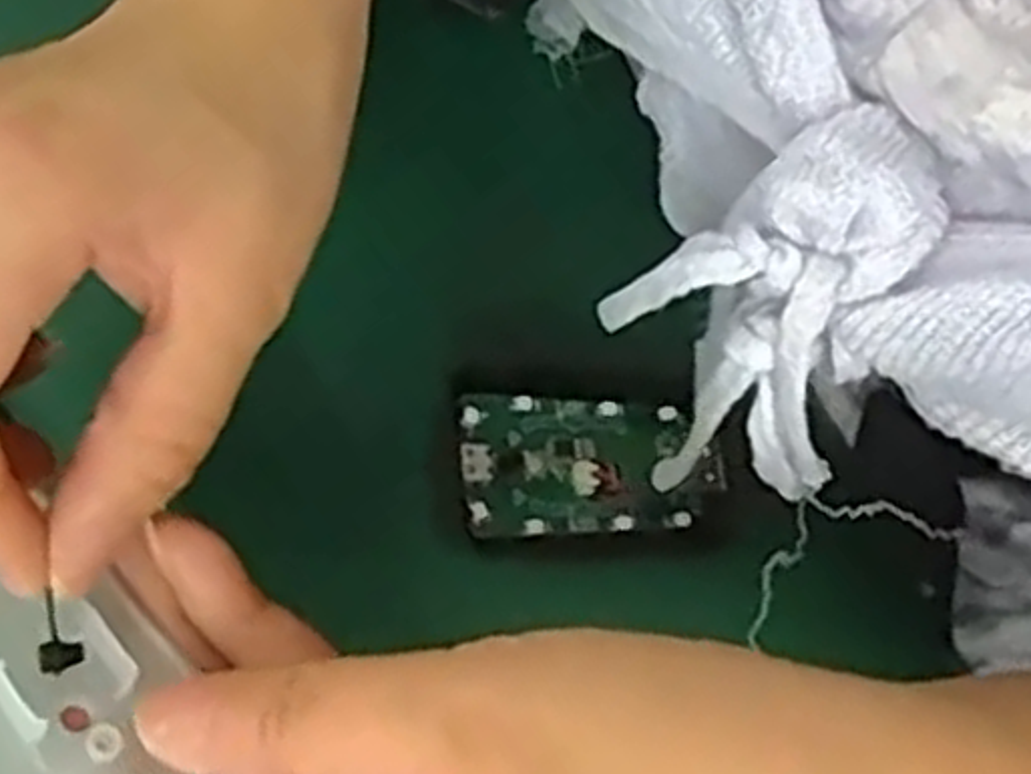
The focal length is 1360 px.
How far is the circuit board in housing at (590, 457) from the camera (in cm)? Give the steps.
Edge pixels: (456, 466), (724, 466)
Actual size ~ 6.1 cm
Size in the image = 724 - 456 = 268 px
Distance = focal length * actual size / size in the image = 1360 * 6.1 / 268 = 31.0 cm
